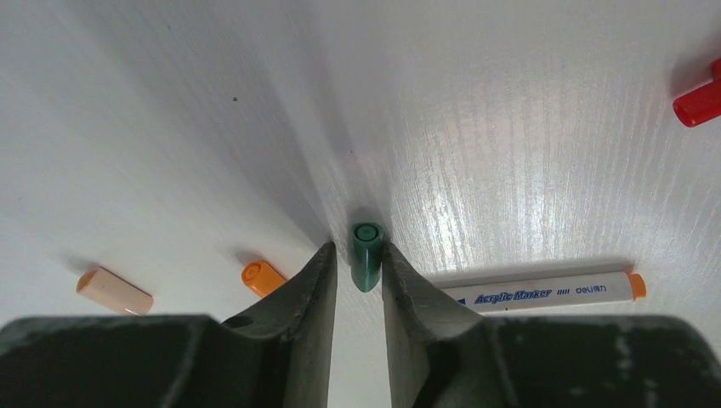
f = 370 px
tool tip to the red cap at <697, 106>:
113 mm
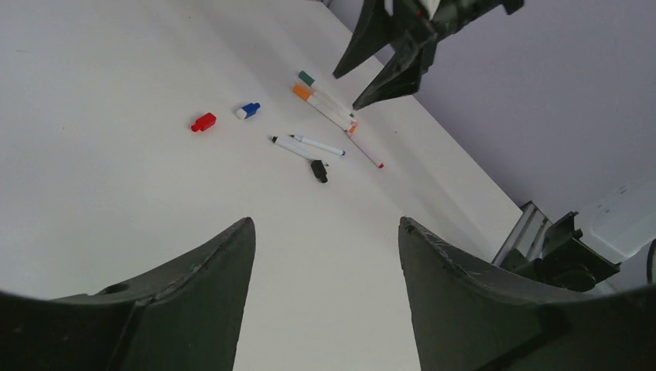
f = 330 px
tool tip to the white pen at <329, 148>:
358 mm
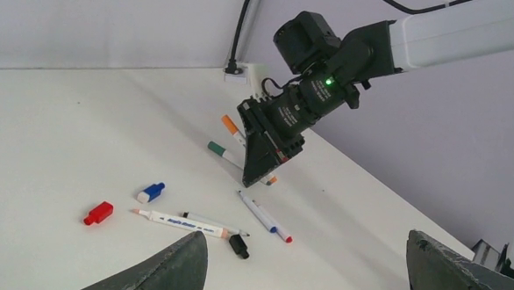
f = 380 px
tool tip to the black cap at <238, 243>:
325 mm
